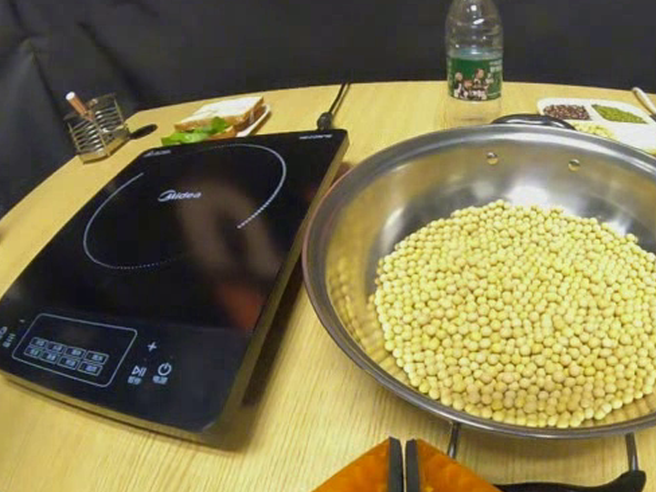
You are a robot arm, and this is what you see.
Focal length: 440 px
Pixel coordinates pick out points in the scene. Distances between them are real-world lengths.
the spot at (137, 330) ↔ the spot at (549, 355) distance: 0.213 metres.
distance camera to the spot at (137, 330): 0.212 metres.
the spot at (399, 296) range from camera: 0.241 metres.
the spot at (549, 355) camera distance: 0.189 metres.
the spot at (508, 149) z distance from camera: 0.272 metres.
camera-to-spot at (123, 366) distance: 0.192 metres.
